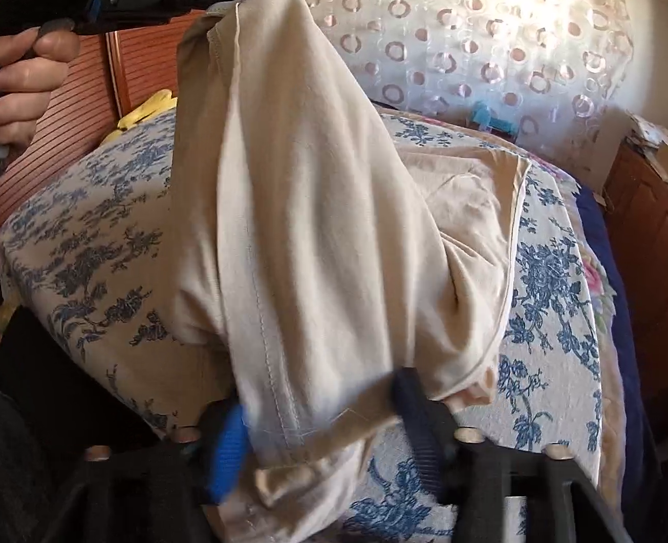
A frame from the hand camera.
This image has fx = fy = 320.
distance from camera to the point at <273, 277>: 0.097 m
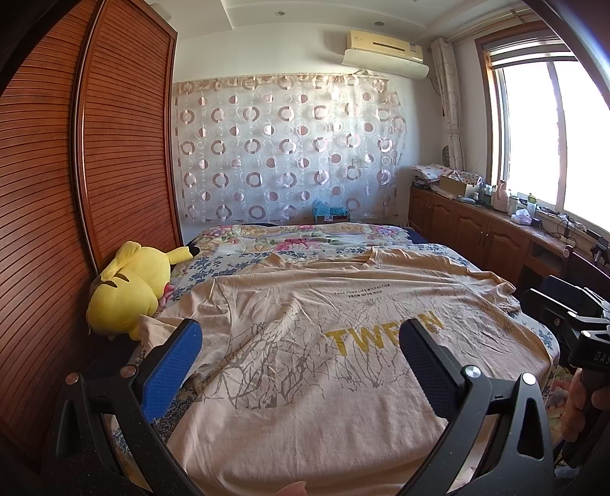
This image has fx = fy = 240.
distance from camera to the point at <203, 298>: 0.359 m
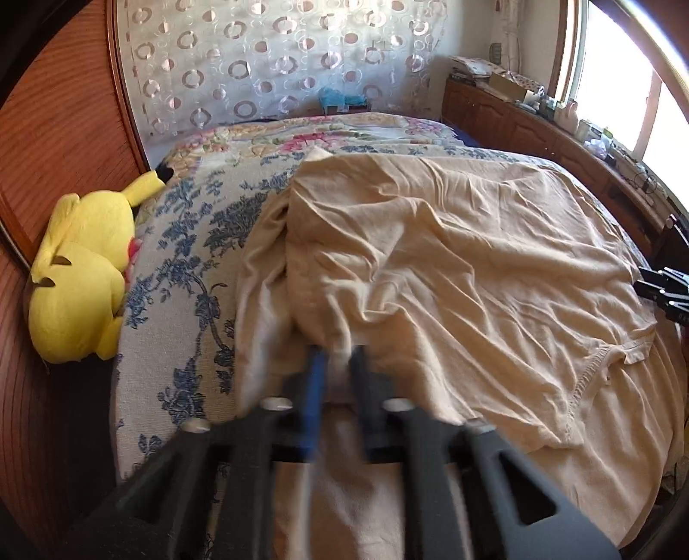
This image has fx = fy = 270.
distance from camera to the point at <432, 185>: 0.180 m
